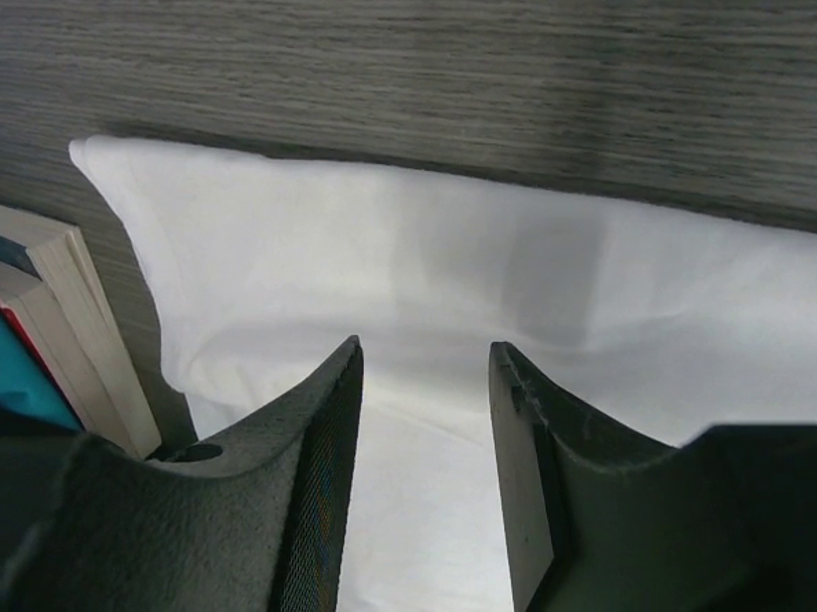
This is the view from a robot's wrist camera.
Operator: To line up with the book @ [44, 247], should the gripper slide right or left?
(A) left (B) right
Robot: (A)
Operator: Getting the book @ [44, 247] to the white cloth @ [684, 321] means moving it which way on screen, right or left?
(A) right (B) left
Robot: (A)
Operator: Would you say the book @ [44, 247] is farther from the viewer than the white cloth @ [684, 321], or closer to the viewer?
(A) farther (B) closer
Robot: (A)
